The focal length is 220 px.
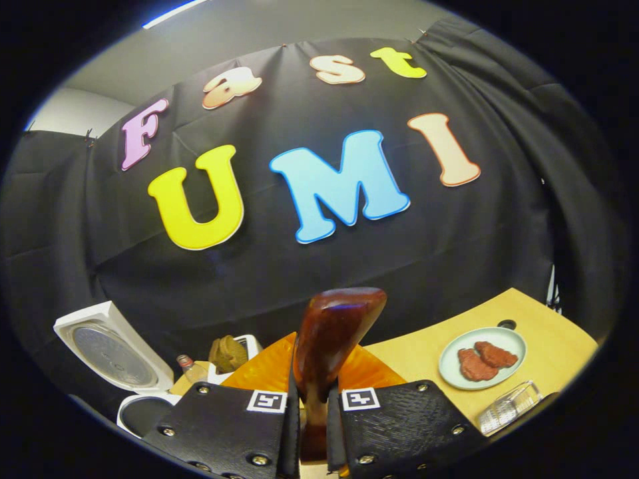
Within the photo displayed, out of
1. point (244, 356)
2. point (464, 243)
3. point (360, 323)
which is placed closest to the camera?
point (360, 323)

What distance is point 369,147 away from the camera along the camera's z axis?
0.563 meters

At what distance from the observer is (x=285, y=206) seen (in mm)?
571

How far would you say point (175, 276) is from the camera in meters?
0.570

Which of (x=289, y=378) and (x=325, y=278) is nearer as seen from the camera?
(x=289, y=378)

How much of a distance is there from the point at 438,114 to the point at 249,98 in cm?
65.6

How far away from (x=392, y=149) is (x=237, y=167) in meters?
0.458

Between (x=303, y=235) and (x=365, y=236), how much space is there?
0.549ft

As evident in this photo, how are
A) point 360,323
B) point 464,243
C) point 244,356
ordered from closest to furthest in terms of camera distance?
point 360,323, point 244,356, point 464,243

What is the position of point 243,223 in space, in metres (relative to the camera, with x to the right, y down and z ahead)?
(-0.211, -0.050, 0.568)

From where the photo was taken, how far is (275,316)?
0.577 metres

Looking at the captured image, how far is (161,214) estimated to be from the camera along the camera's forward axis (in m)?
0.544

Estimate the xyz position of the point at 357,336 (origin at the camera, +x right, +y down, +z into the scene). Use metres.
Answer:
(0.014, 0.039, 0.068)

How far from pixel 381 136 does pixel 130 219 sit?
0.906m

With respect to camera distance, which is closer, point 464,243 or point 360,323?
point 360,323

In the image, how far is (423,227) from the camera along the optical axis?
0.562 meters

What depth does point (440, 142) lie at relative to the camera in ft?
1.778

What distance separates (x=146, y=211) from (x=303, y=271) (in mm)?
583

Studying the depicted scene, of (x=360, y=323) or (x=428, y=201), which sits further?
(x=428, y=201)

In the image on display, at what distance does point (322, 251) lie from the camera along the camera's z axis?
0.577 metres

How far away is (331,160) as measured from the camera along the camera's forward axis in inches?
22.32

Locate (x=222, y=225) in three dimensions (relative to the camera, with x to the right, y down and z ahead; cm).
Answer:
(-26.9, -4.4, 55.5)

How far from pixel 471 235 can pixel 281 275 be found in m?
0.587
